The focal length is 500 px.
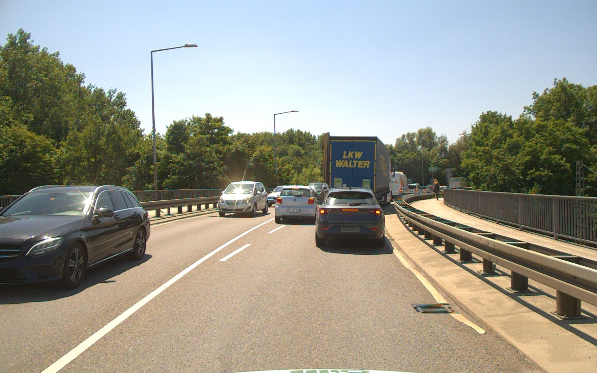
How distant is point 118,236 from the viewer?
346 inches

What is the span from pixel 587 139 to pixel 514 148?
9.58m

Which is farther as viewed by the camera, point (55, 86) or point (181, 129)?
point (55, 86)

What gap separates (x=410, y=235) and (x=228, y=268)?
688 centimetres

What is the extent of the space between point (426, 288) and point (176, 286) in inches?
148

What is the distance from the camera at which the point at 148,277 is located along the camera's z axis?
837 centimetres

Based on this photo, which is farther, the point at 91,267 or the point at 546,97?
the point at 546,97

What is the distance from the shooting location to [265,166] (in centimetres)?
5277

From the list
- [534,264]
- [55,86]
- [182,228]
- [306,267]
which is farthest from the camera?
[55,86]

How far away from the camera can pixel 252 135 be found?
5732 cm

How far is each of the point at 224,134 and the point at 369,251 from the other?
45930mm

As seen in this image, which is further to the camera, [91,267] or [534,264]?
[91,267]

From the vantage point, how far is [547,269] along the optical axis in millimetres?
5390

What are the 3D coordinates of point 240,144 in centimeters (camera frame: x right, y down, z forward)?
(-693, -406, 5518)

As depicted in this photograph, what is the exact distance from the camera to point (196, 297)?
274 inches

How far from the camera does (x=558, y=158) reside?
215 ft

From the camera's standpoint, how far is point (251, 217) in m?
23.2

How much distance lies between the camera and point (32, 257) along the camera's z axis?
7.07m

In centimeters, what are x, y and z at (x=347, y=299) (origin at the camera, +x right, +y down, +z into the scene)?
(60, 150, 680)

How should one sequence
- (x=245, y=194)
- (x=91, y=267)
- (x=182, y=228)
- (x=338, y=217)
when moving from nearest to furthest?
(x=91, y=267)
(x=338, y=217)
(x=182, y=228)
(x=245, y=194)

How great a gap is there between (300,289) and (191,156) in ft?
145

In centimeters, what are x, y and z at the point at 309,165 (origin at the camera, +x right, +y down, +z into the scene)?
(85, -220, 6544)

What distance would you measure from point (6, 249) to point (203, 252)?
4.68 meters
